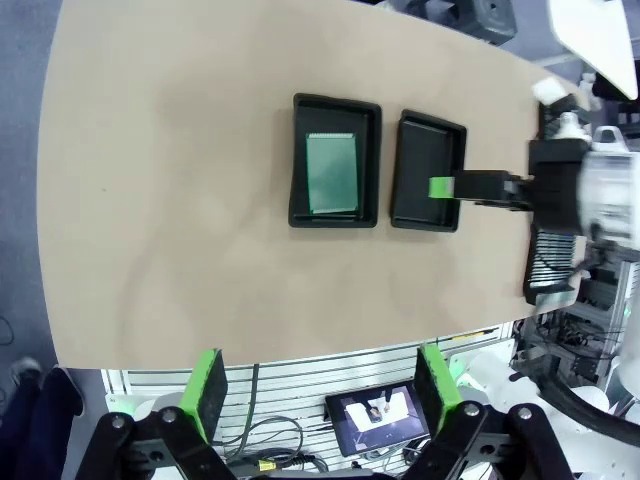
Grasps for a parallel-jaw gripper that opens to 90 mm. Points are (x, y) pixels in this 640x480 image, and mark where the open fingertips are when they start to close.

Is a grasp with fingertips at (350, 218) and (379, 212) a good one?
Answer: No

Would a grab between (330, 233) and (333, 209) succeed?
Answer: Yes

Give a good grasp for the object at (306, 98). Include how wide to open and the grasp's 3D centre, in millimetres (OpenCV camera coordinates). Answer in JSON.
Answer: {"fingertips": [[275, 169], [302, 173]], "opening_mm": 40, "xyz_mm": [-43, -106, 507]}

